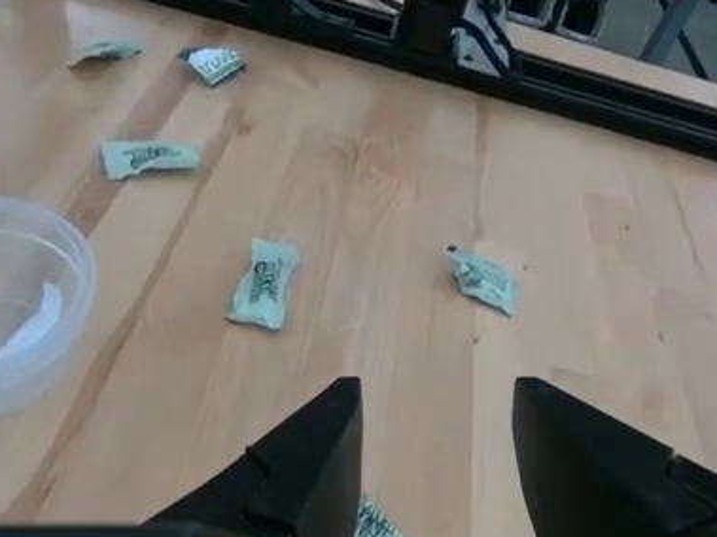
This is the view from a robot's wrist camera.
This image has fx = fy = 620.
Work out how far the point at (x=693, y=38) is from the camera's viewpoint. Measure in centimeters.
301.3 cm
Work out how far the point at (x=220, y=42) is from the camera's viewpoint. Measure in centimeters.
54.9 cm
Work out how far the point at (x=453, y=61) is from the camera's viewpoint. Measure in centimeters.
57.1 cm
Work out how far the point at (x=490, y=528) is from the camera's viewpoint. Measure in centimeters.
28.6 cm
Work out how far the point at (x=381, y=201) is from the camera's viewpoint. Measure in centimeters.
44.0 cm
